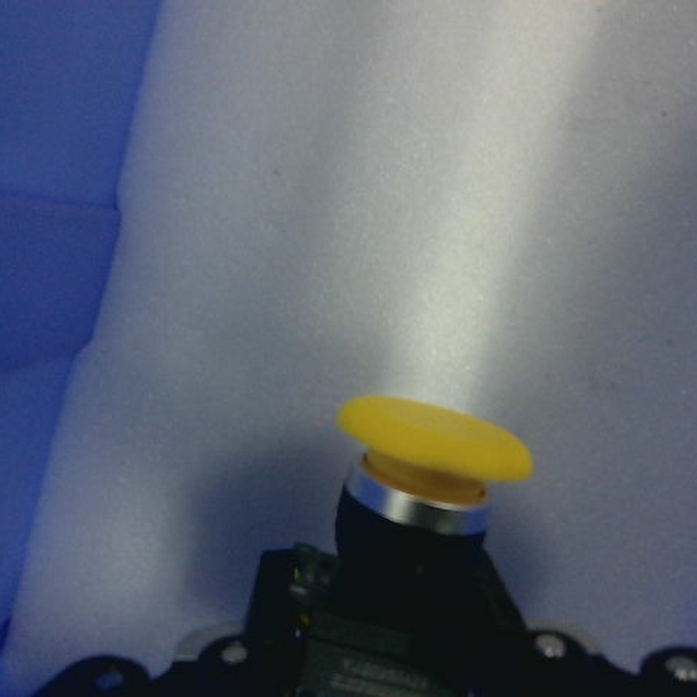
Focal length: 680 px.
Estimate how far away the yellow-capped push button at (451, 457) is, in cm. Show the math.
True size ≈ 4.4 cm
Edges: (342, 430), (525, 476)
Size in the image = √((525 - 342)² + (476 - 430)²) = 189 px
Distance from the camera = focal length × true size / size in the image = 680 × 4.4 / 189 = 15.8 cm
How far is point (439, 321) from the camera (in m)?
0.16
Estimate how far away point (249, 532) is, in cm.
17.1
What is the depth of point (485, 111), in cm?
15.8
